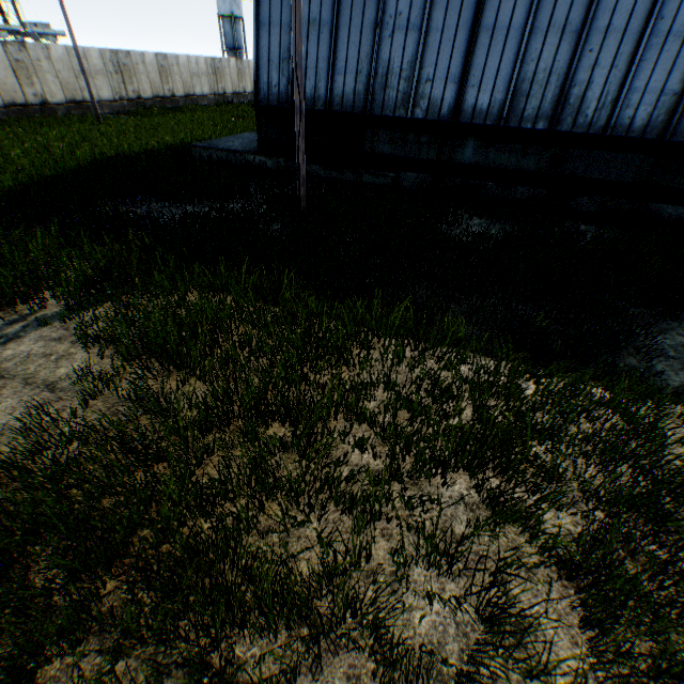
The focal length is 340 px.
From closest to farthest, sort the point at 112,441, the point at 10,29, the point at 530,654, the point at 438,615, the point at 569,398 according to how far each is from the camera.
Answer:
the point at 530,654 → the point at 438,615 → the point at 112,441 → the point at 569,398 → the point at 10,29

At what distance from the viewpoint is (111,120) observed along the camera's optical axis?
66.6 feet

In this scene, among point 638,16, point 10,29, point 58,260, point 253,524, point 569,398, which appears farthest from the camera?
point 10,29

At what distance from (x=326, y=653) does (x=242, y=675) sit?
1.96ft

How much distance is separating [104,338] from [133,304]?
0.92 meters

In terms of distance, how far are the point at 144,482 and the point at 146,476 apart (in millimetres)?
289

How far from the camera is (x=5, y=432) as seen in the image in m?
3.83

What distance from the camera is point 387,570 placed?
2934mm

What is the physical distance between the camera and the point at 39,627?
223cm

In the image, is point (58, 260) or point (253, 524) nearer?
point (253, 524)

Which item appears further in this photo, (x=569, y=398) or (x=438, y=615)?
(x=569, y=398)

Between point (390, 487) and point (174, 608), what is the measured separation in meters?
1.92

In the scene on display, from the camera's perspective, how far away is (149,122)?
20.4 m

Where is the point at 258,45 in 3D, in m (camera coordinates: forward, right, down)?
(11.90, -2.92, -10.32)

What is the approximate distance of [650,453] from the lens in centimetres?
385

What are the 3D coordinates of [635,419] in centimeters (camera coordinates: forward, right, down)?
(413, 354, 94)

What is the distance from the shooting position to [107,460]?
3.34 metres

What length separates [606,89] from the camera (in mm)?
9570

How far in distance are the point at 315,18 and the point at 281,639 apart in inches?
602

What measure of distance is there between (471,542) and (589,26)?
13.3 m

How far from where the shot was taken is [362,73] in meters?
11.2

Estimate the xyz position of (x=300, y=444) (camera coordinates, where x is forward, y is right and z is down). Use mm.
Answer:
(3650, -439, 1089)

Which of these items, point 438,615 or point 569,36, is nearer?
point 438,615
